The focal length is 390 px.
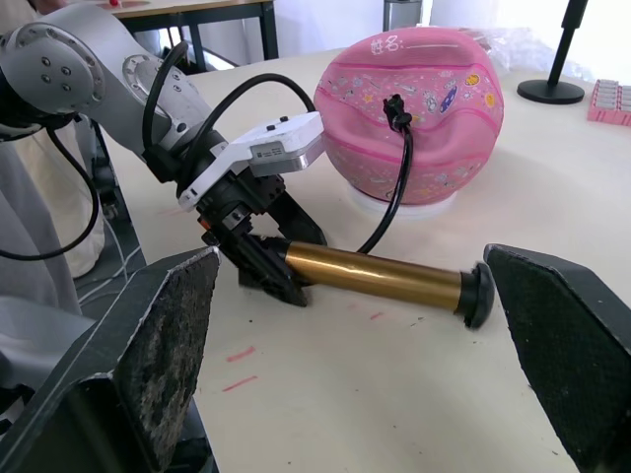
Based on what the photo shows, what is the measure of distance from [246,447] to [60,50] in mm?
253

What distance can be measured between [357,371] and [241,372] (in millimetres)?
74

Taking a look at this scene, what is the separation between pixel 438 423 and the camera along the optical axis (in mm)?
214

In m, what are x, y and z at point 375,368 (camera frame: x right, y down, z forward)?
(0.037, 0.084, 0.244)

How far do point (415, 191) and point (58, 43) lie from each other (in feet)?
0.888

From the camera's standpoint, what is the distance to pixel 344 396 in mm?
230

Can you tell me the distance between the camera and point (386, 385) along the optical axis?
0.767 ft

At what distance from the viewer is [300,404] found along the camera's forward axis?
0.227m

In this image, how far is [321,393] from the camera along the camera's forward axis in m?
0.232

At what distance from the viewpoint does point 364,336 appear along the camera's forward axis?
0.866 feet

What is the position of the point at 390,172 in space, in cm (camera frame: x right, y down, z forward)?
(6.2, -5.1, 31.8)

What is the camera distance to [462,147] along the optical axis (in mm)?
301

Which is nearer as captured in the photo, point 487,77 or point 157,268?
point 157,268

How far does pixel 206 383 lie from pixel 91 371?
0.665 feet

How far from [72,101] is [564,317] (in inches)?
11.35

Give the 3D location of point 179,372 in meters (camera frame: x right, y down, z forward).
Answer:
(-0.026, 0.027, 0.075)

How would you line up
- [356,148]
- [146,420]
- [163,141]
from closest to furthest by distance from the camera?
[146,420]
[163,141]
[356,148]

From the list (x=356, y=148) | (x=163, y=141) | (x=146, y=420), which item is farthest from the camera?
(x=356, y=148)

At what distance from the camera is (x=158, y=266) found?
0.077 m

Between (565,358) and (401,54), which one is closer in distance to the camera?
(565,358)

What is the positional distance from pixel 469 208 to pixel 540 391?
0.322 meters

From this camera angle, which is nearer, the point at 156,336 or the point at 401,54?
the point at 156,336

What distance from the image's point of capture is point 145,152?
261 millimetres
